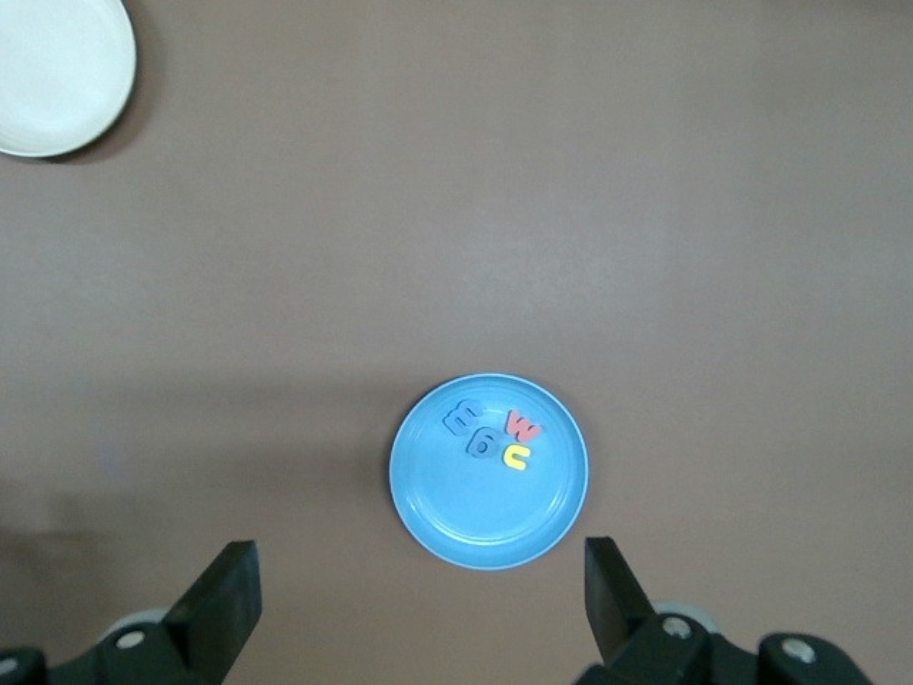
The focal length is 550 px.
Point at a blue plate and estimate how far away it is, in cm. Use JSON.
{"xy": [490, 471], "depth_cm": 56.6}
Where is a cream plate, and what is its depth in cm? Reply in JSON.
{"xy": [67, 50], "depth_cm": 54.3}
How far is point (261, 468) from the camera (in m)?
0.57
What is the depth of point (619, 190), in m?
0.56
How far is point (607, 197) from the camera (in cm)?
56.2
